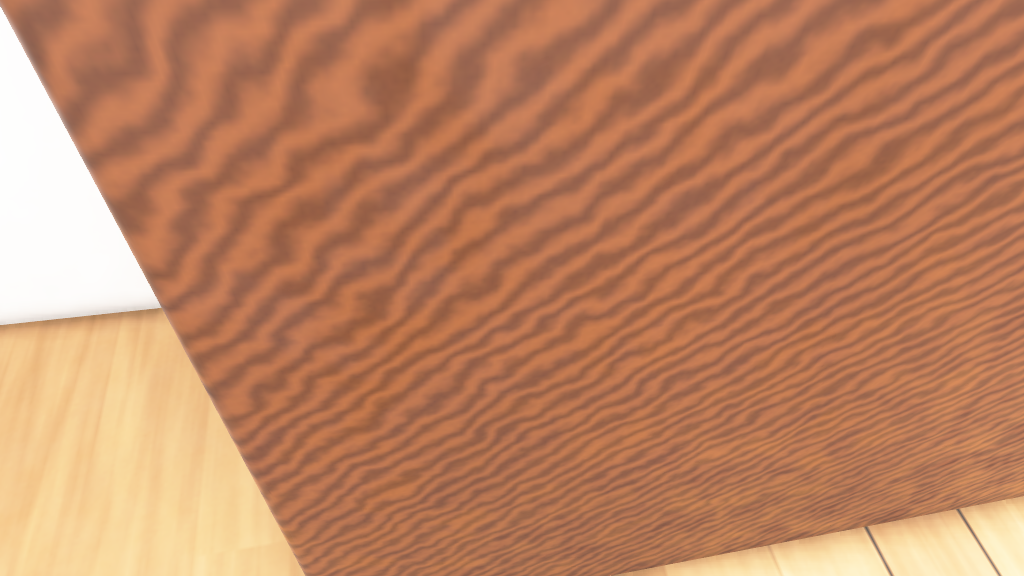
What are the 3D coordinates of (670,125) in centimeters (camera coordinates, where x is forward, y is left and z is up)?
(27.0, -6.3, 6.5)

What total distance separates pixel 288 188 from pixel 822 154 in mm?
229

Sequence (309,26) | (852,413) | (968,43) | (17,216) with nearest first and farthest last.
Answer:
(309,26)
(968,43)
(852,413)
(17,216)

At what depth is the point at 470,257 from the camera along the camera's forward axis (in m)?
0.306

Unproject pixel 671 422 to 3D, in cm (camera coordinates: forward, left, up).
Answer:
(48.0, -11.4, -9.6)

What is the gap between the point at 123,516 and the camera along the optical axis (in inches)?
30.42

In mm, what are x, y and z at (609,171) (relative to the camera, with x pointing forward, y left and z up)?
(282, -41, 49)

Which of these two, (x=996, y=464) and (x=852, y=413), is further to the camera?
(x=996, y=464)

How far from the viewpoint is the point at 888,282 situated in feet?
1.291

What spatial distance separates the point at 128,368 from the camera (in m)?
0.898

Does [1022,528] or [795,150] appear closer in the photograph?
[795,150]

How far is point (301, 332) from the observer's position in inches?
12.71

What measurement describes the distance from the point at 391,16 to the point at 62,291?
35.42 inches

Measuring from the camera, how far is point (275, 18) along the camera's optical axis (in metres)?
0.206

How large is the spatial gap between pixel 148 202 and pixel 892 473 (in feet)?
2.294

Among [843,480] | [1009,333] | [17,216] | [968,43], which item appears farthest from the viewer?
[17,216]

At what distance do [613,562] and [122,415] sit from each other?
24.85 inches

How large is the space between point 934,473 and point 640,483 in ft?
1.188

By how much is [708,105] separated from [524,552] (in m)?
0.493

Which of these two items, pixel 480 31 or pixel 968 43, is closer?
pixel 480 31

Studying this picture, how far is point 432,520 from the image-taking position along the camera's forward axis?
0.531 meters

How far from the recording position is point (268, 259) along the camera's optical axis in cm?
28.2

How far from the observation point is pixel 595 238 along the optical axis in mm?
313
